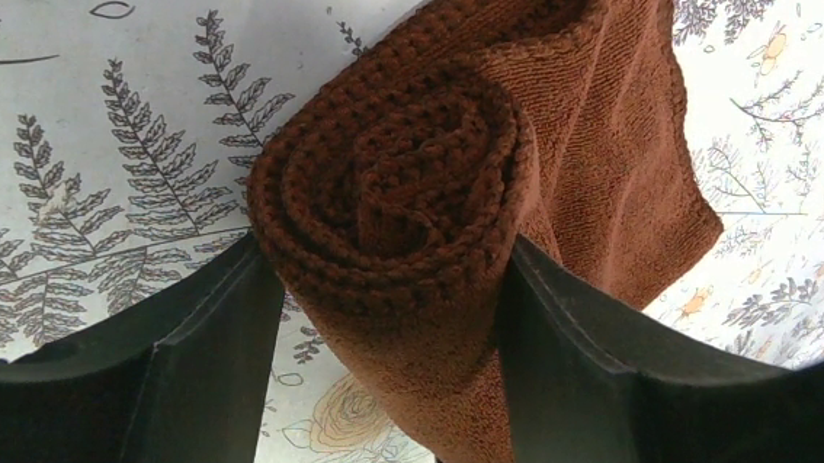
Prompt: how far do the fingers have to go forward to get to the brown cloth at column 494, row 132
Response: 0.6 centimetres.

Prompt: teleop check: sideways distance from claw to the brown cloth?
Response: Right 2.3 centimetres.

